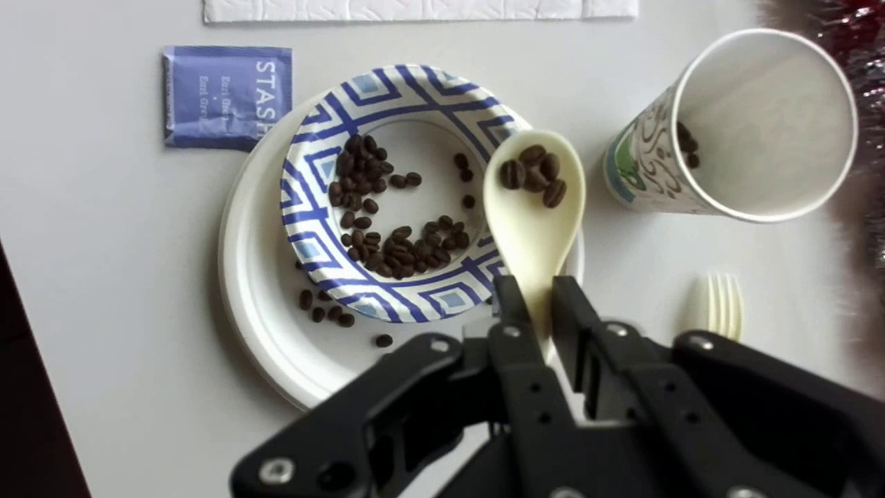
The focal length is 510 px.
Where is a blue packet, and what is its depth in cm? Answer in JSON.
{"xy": [229, 97], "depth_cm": 31.4}
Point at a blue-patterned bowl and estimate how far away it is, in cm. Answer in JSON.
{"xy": [415, 93], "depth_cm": 30.3}
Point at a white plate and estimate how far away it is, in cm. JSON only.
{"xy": [262, 310], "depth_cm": 31.3}
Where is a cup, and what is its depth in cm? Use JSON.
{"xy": [747, 131], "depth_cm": 29.5}
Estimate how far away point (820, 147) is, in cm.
25.1
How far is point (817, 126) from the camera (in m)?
0.253
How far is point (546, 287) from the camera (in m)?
0.169
